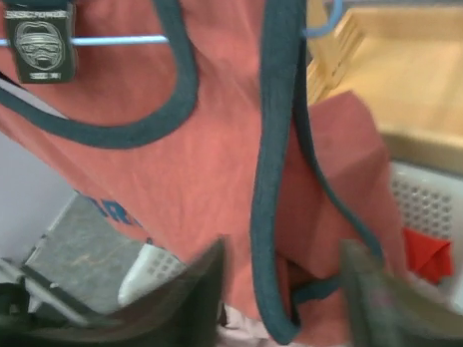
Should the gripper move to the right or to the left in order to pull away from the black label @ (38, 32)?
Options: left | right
right
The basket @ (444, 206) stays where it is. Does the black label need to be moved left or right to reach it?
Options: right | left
right
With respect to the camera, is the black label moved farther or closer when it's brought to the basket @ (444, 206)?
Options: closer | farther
farther
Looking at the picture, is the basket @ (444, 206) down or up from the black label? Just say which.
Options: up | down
down
